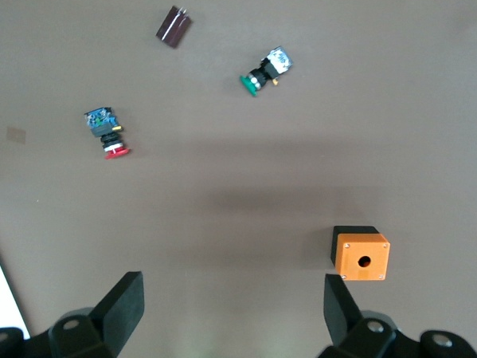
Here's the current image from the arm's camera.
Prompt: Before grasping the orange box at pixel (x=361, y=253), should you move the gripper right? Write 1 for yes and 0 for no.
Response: 1

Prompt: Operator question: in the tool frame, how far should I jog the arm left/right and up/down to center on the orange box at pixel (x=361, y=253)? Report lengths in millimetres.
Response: The in-plane displacement from the gripper axis to the orange box at pixel (x=361, y=253) amounts to 187 millimetres right and 121 millimetres down.

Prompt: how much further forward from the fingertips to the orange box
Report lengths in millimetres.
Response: Only counting the approach direction, the orange box is forward of the fingertip plane by 328 millimetres.

